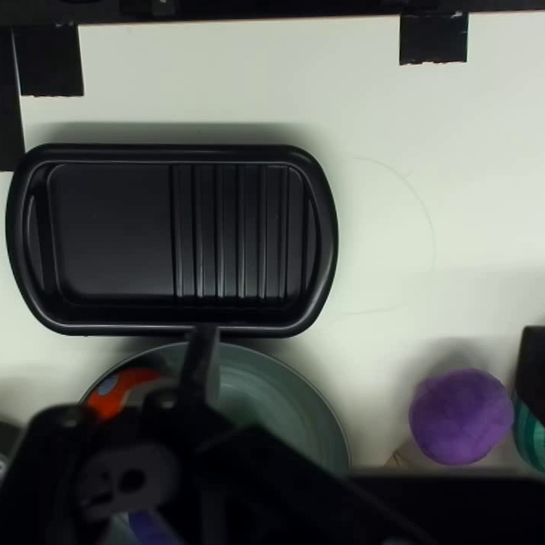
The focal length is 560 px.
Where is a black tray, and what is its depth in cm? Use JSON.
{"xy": [174, 237], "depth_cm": 45.6}
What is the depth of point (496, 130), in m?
0.429
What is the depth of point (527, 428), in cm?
45.9
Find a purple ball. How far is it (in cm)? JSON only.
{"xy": [459, 413], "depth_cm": 42.8}
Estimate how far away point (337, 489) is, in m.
0.083
